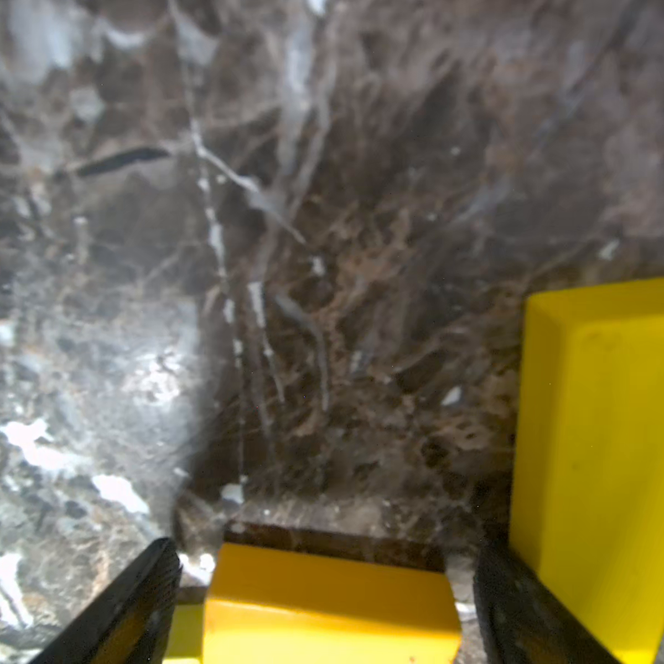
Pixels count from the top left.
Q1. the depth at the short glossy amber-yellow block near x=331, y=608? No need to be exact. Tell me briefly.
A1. Somewhere near 8 cm.

